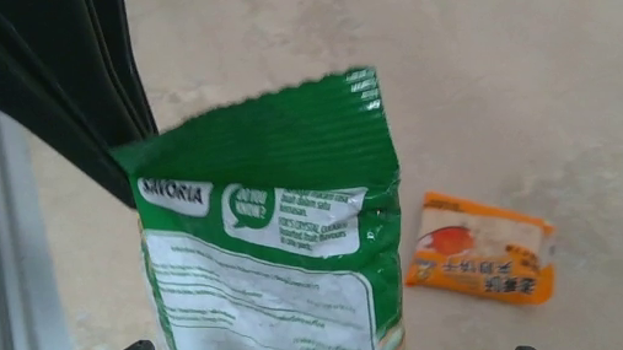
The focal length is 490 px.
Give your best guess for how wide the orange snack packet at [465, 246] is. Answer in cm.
9.1 centimeters
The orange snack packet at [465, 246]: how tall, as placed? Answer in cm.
2.0 centimeters
